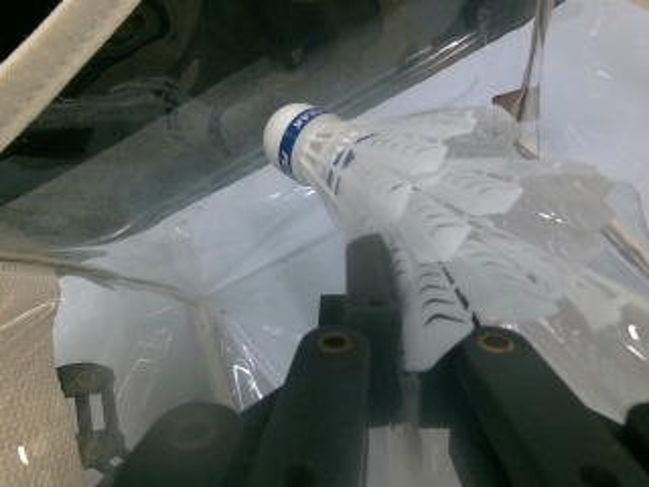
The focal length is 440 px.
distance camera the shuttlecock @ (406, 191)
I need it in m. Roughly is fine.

0.12

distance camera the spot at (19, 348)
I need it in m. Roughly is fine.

0.13

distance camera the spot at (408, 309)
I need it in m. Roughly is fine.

0.08

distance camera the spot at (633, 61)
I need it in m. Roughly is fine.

0.30

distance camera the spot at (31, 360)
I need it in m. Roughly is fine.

0.13

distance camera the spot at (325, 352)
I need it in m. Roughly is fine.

0.07

